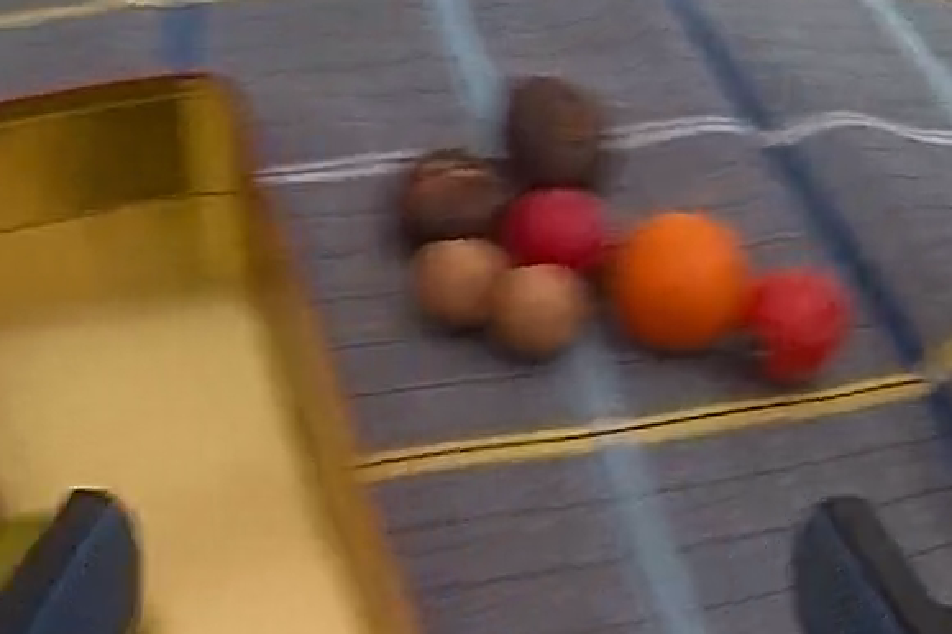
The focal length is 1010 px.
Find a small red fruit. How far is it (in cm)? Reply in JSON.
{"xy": [801, 316], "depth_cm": 26.2}
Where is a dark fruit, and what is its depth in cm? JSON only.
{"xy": [555, 132], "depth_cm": 30.5}
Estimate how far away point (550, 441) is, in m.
0.26
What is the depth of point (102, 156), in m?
0.28
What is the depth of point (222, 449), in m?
0.25
